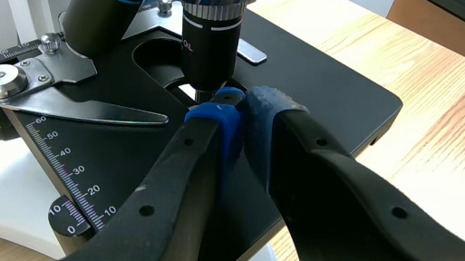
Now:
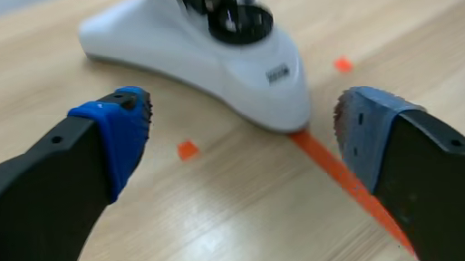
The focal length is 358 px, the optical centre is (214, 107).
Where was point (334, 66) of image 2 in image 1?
hidden
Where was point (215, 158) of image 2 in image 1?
out of view
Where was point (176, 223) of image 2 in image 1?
out of view
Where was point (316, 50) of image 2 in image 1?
hidden
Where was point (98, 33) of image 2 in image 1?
out of view
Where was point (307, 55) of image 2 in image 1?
hidden
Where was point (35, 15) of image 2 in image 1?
out of view
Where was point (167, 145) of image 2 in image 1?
out of view
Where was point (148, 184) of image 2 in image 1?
out of view
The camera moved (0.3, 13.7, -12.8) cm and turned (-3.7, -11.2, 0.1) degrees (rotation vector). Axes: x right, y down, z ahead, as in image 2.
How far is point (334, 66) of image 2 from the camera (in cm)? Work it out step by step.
Match in image 1: hidden, so can't triangulate
Estimated depth ≈ 42.7 cm
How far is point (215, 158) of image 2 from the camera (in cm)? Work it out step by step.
Match in image 1: out of view, so can't triangulate
Estimated depth ≈ 34.8 cm
